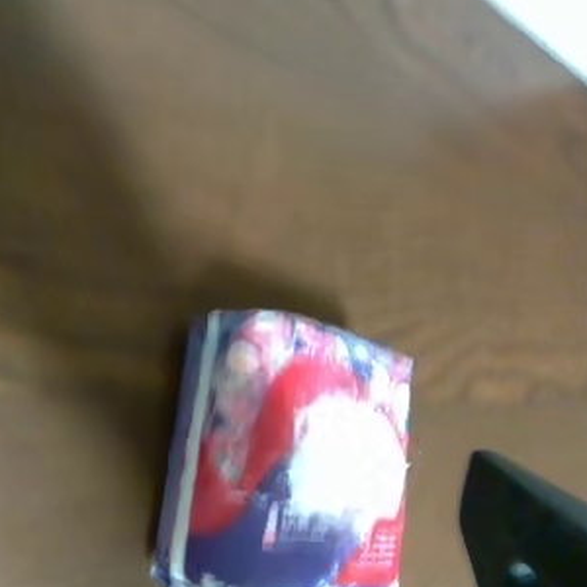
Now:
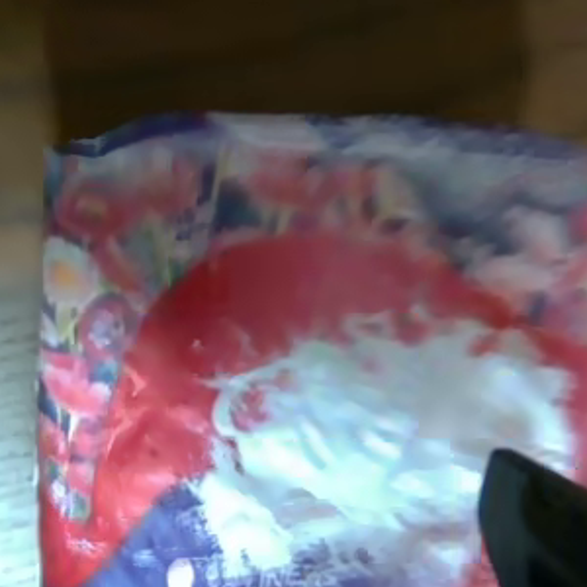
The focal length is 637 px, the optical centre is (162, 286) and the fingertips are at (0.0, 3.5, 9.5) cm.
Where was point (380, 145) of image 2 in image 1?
[335, 329]
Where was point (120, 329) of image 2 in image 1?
[263, 383]
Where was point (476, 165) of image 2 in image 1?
[361, 343]
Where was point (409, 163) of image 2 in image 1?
[344, 337]
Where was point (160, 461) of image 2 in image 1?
[275, 448]
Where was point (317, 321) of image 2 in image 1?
[326, 391]
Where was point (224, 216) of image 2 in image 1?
[298, 343]
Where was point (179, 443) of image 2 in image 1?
[282, 439]
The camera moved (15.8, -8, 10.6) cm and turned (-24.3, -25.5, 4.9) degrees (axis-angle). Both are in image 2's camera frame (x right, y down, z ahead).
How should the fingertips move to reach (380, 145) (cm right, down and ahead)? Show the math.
In image 1: (335, 329)
Lens distortion: small
Without the rotation = (335, 329) rotated by (24.3, 25.5, -4.9) degrees = (738, -23)
Parallax in x = 738 - 380 = 358 px
Pixels from centre = 738 - 162 = 576 px
Depth = (focal length · move right - pixels from centre · move ahead) / parallax = (637 · 15.8 - 576 · 10.6) / 358 = (10064.6 - 6105.6) / 358 = 3959 / 358 = 11.1 cm
Right of the camera = (x - centre x) · depth / focal length = (380 - 162) · 11.1 / 637 = 3.8 cm
Down from the camera = (y - centre y) · depth / focal length = (145 - 286) · 11.1 / 637 = -2.5 cm
From the fingertips = (right, down, depth) - fingertips = (3.8, -2.5, 11.1) - (0.0, 3.5, 9.5) = (3.8, -6.0, 1.6) cm
If I closed now, would that point be between the fingertips? no
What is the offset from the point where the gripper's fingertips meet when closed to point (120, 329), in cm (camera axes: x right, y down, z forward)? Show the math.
In image 1: (263, 383)
Lens distortion: small
Without the rotation = (263, 383) rotated by (24.3, 25.5, -4.9) degrees = (611, 68)
Parallax in x = 611 - 120 = 491 px
Pixels from centre = 611 - 162 = 449 px
Depth = (focal length · move right - pixels from centre · move ahead) / parallax = (637 · 15.8 - 449 · 10.6) / 491 = (10064.6 - 4759.4) / 491 = 5305.2 / 491 = 10.8 cm
Right of the camera = (x - centre x) · depth / focal length = (120 - 162) · 10.8 / 637 = -0.7 cm
Down from the camera = (y - centre y) · depth / focal length = (329 - 286) · 10.8 / 637 = 0.7 cm
From the fingertips = (right, down, depth) - fingertips = (-0.7, 0.7, 10.8) - (0.0, 3.5, 9.5) = (-0.7, -2.8, 1.3) cm
If I closed now, would that point be between the fingertips? no
